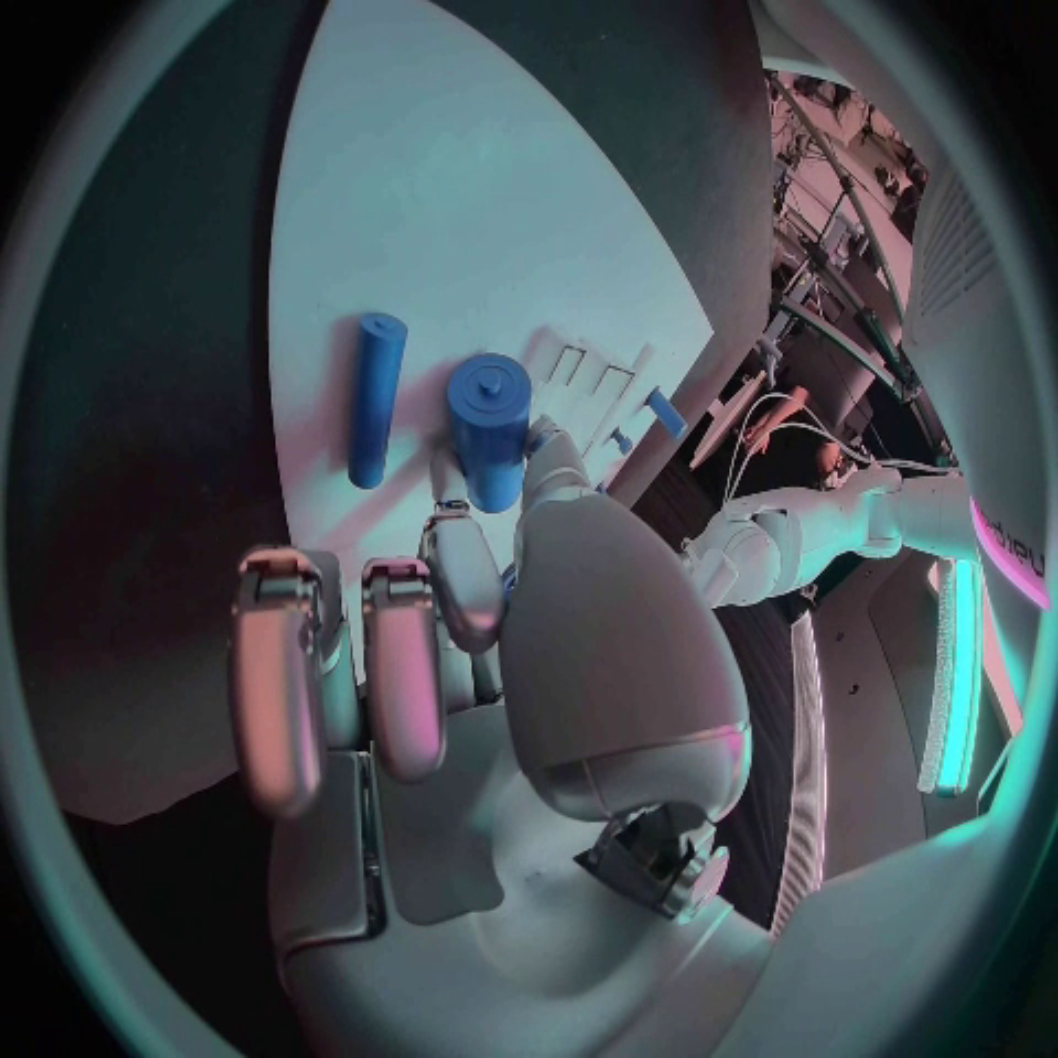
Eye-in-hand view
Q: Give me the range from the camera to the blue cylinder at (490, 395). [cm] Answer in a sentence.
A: Along the camera's viewing axis, the blue cylinder at (490, 395) is 10.4 centimetres out.
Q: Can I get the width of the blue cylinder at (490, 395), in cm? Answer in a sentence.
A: The width of the blue cylinder at (490, 395) is 2.8 centimetres.
